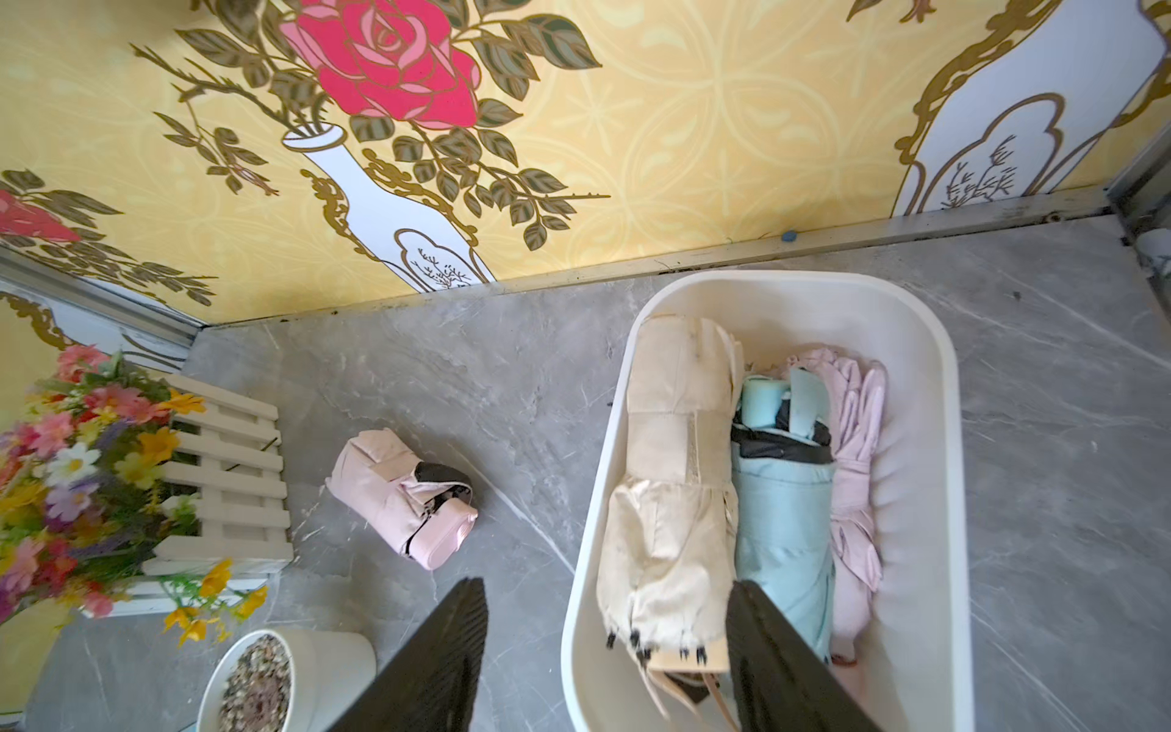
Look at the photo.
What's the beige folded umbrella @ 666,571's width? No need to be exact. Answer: 6 cm
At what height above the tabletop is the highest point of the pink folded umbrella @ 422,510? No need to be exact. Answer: 5 cm
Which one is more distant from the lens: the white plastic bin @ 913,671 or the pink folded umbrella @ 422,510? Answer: The pink folded umbrella
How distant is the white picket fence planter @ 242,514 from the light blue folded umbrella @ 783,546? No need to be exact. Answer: 50 cm
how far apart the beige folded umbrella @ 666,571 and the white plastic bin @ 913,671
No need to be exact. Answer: 12 cm
